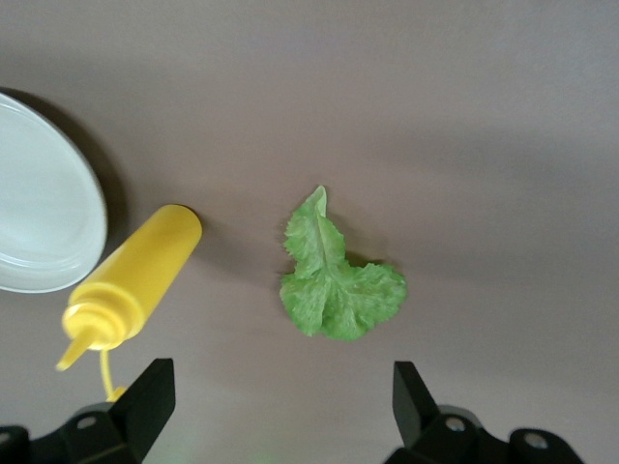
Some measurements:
Operator: Pulled directly away from the camera, would the leaf lead the way ahead of the yellow squeeze bottle located at 112,304?
Robot: Yes
Operator: Hauling the yellow squeeze bottle located at 112,304 over to the leaf, which side of the yellow squeeze bottle located at 112,304 is the trailing side, left or right?
Robot: Left
Operator: To swap the places of the leaf and the yellow squeeze bottle located at 112,304, which way in the image must the leaf move, left or right?
Robot: Left
